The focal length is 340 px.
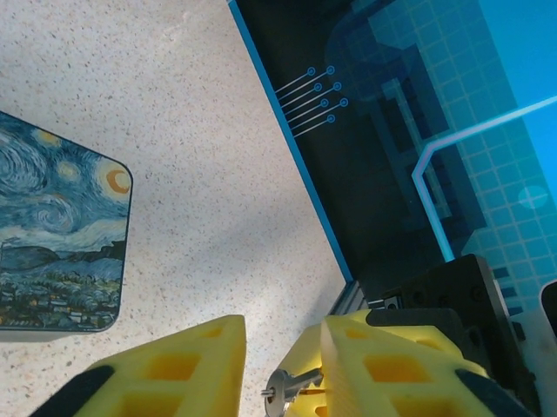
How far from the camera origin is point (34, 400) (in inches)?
9.28

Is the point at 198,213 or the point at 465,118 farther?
the point at 465,118

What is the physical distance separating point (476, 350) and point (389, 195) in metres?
0.620

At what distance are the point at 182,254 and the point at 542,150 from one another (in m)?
0.628

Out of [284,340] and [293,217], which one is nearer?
[284,340]

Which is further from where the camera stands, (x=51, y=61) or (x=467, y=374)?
(x=51, y=61)

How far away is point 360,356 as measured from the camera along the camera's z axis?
0.222 feet

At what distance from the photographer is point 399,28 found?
64.0cm

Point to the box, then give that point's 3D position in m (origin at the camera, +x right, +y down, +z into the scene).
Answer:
(61,234), at (-0.138, 0.017, 0.214)

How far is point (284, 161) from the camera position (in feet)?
2.244

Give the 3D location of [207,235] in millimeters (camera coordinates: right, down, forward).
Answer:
(-91, 36, 433)

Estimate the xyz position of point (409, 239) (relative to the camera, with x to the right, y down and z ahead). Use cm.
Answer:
(28.1, 6.7, 72.5)

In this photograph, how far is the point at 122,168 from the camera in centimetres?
26.7

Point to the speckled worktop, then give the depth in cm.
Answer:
(174,104), 46.4 cm

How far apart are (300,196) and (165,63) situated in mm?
351

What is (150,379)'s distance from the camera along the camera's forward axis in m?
0.063

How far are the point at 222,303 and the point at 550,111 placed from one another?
2.044 feet

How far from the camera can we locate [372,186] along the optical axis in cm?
73.2

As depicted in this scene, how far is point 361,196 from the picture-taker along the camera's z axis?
747mm
